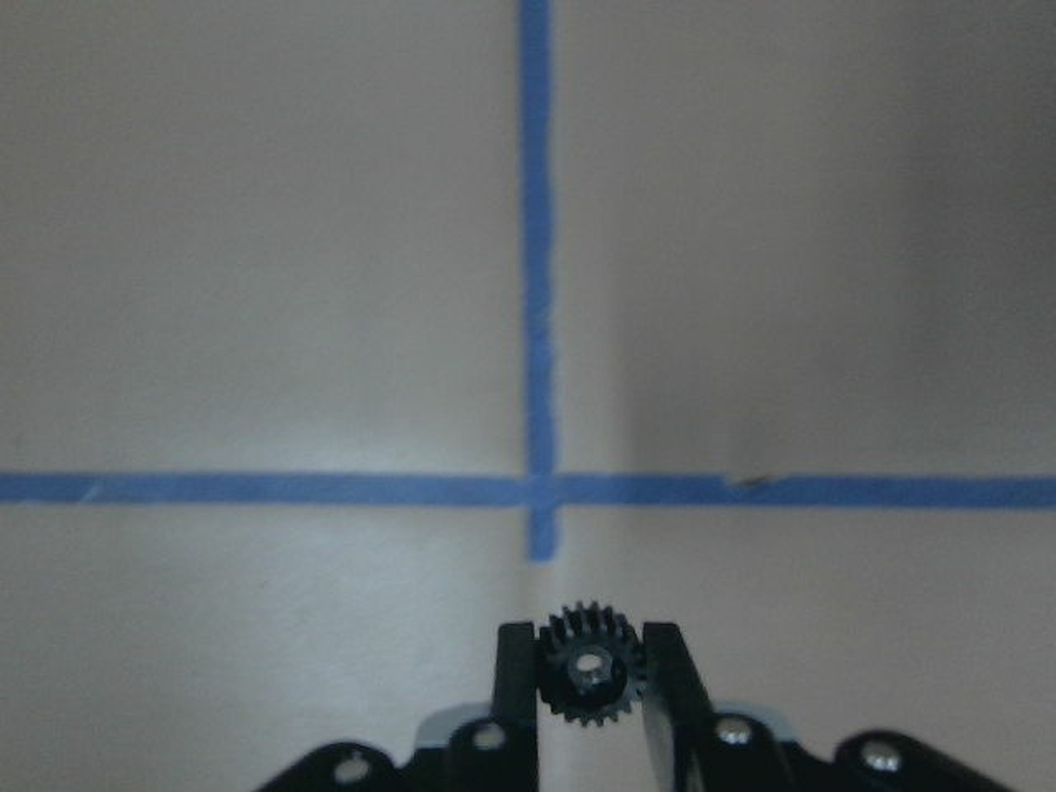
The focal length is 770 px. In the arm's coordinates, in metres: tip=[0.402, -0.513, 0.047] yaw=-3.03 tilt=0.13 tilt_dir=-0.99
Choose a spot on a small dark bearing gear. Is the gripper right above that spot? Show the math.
Small dark bearing gear: at (591, 655)
Where the gripper would land: (587, 672)
Error right in the picture ≈ 0.001 m
Error up in the picture ≈ 0.006 m
Picture right, in the arm's axes = (cos(yaw), sin(yaw)) = (cos(-3.03), sin(-3.03)) = (-0.994, -0.111)
Picture up, in the arm's axes = (-sin(yaw), cos(yaw)) = (0.111, -0.994)
Move = error right × picture right + error up × picture up = 0.001 × (-0.994, -0.111) + 0.006 × (0.111, -0.994) = (0.000, -0.006) m
Goal = tip + move = (0.402, -0.513) + (0.000, -0.006) = (0.402, -0.519) m
Distance to move = √(0.000² + (-0.006)²) = 0.006 m
Lined up (within 0.02 m)? 0.006 < 0.02, so yes
